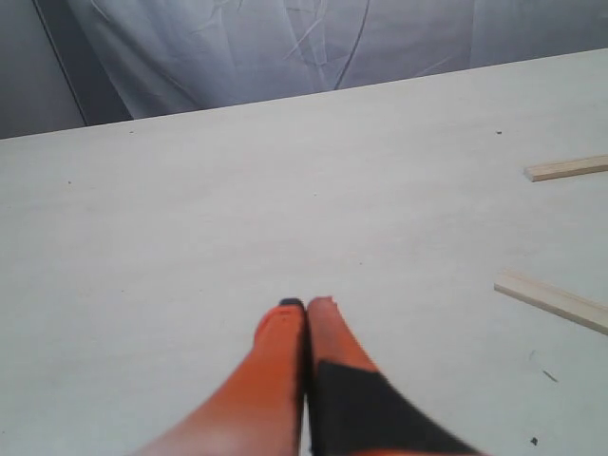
- Would moving the gripper 40 centimeters in its pointing direction leave it still before the smooth pale wooden strip seen at (x=581, y=311)? Reply YES or NO.
- NO.
- Tell me the sideways distance I'd have to cover to line up with the smooth pale wooden strip seen at (x=581, y=311).
- 18.5 centimeters to the right.
